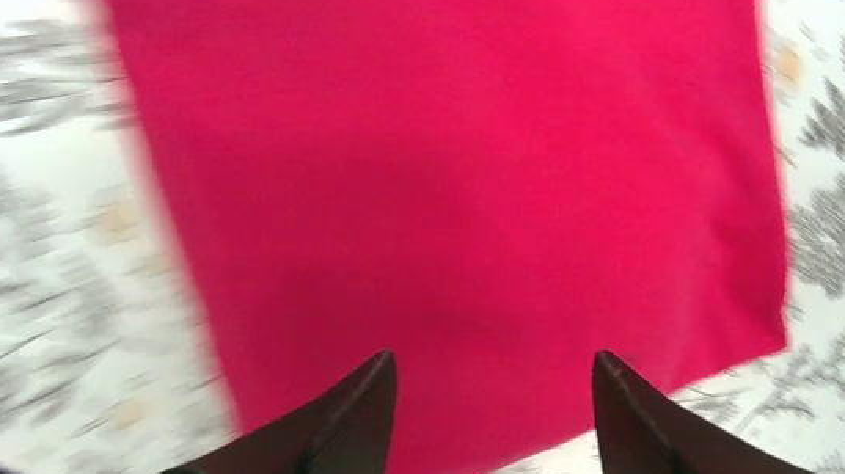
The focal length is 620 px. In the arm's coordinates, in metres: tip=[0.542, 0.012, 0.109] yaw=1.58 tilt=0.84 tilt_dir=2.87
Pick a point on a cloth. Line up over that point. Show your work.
Cloth: pixel (482, 160)
Spot straight below the gripper: (427, 320)
Error right in the picture ≈ 0.021 m
Error up in the picture ≈ 0.060 m
Picture right, in the arm's axes = (cos(yaw), sin(yaw)) = (cos(1.58), sin(1.58)) = (-0.009, 1.000)
Picture up, in the arm's axes = (-sin(yaw), cos(yaw)) = (-1.000, -0.009)
Move = error right × picture right + error up × picture up = 0.021 × (-0.009, 1.000) + 0.060 × (-1.000, -0.009) = (-0.060, 0.020) m
New position = tip + move = (0.542, 0.012) + (-0.060, 0.020) = (0.482, 0.032) m
Distance to move = √((-0.060)² + 0.020²) = 0.063 m
Lined up to begin with (within 0.02 m)? 0.063 ≥ 0.02, so no
